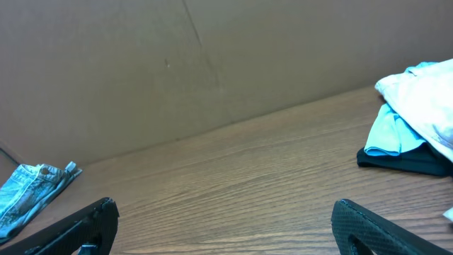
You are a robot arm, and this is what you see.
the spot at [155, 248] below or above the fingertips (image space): below
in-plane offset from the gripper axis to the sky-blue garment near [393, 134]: 24 centimeters right, 8 centimeters down
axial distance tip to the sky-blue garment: 22 centimeters
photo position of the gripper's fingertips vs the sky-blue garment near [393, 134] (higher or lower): lower
